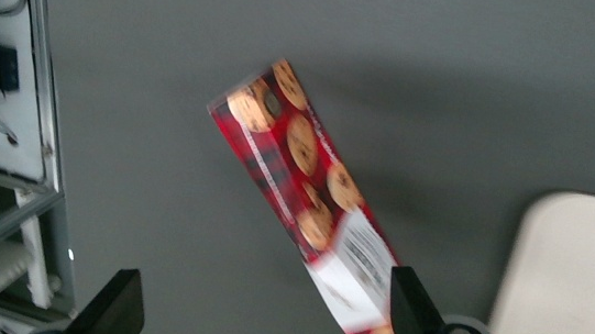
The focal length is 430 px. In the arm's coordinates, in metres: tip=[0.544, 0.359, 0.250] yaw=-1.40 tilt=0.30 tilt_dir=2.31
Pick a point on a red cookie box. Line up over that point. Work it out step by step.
Red cookie box: pixel (307, 206)
Going straight down, the gripper lands at: (345, 108)
Error right in the picture ≈ -0.017 m
Error up in the picture ≈ -0.057 m
Picture right, in the arm's axes = (cos(yaw), sin(yaw)) = (cos(-1.40), sin(-1.40)) = (0.170, -0.985)
Picture up, in the arm's axes = (-sin(yaw), cos(yaw)) = (0.985, 0.170)
Move = error right × picture right + error up × picture up = -0.017 × (0.170, -0.985) + (-0.057) × (0.985, 0.170) = (-0.059, 0.007) m
Target = tip + move = (0.544, 0.359) + (-0.059, 0.007) = (0.485, 0.366) m
Length of the move = √((-0.059)² + 0.007²) = 0.059 m
Lined up to begin with (within 0.02 m)? 0.059 ≥ 0.02, so no
